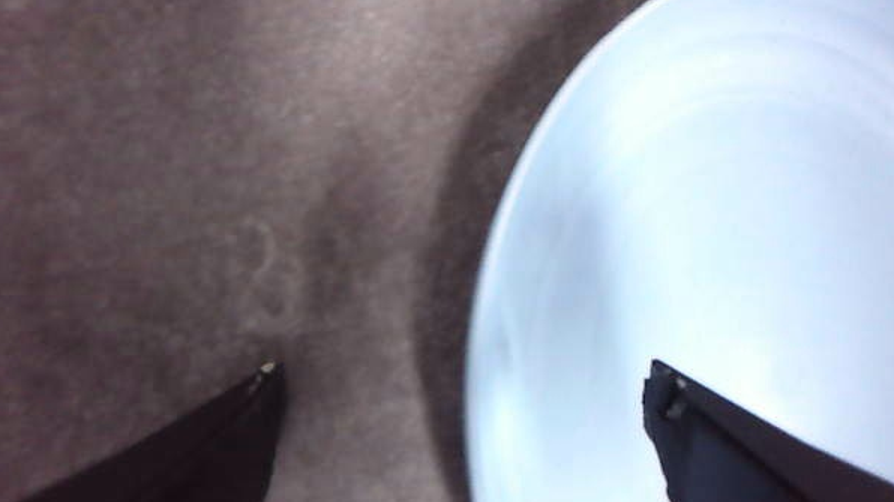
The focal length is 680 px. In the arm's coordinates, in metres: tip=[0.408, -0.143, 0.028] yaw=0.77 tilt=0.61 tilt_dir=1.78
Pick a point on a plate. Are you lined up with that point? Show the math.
Plate: at (714, 210)
Going straight down, the gripper lands at: (432, 381)
Gap right in the picture ≈ 0.076 m
Gap up in the picture ≈ 0.042 m
Picture right, in the arm's axes = (cos(yaw), sin(yaw)) = (cos(0.77), sin(0.77)) = (0.718, 0.696)
Picture up, in the arm's axes = (-sin(yaw), cos(yaw)) = (-0.696, 0.718)
Move = gap right × picture right + gap up × picture up = 0.076 × (0.718, 0.696) + 0.042 × (-0.696, 0.718) = (0.025, 0.083) m
New position = tip + move = (0.408, -0.143) + (0.025, 0.083) = (0.433, -0.060) m
Distance to move = √(0.025² + 0.083²) = 0.087 m
Lined up (within 0.02 m)? 0.087 ≥ 0.02, so no
